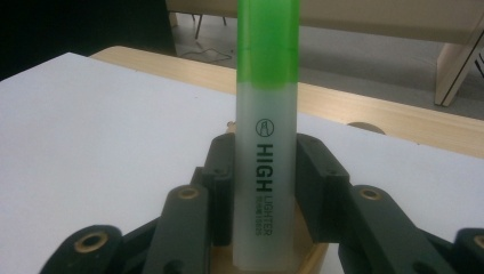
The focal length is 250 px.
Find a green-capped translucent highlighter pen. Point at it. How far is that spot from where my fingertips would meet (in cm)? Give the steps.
Where the fingertips would meet: pixel (261, 151), depth: about 11.2 cm
Green-capped translucent highlighter pen: pixel (267, 24), depth: about 8.6 cm
Forward = object depth - fingertip depth = 8.6 - 11.2 = -2.6 cm
Right of the fingertips: about 0.0 cm
Down from the fingertips: about -4.6 cm
Distance = sqrt(forward^2 + right^2 + down^2) = sqrt((-2.6)^2 + 0.0^2 + (-4.6)^2) = 5.3 cm
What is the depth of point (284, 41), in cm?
8.7
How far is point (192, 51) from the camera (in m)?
1.998
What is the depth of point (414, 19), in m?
1.164
